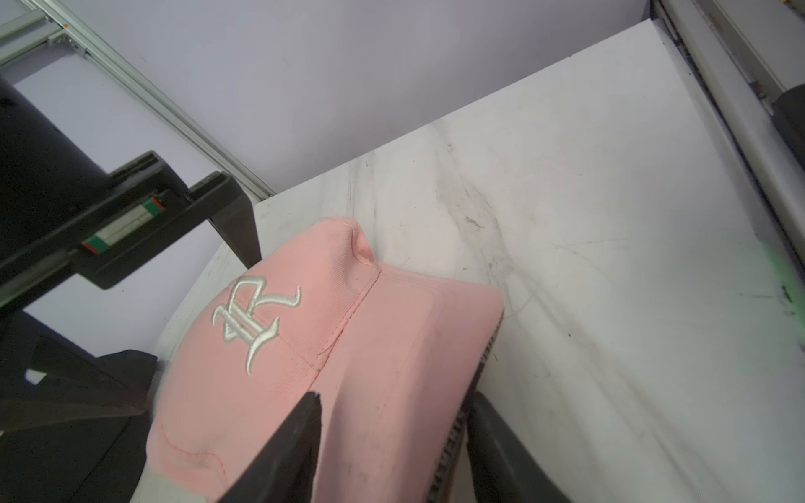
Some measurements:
Sideways distance, fingertips to the pink LA cap, in inches? Round it. Positive means right.

-1

How far does the hand have to reach forward to get level with the pink LA cap, in inches? Round it.

3

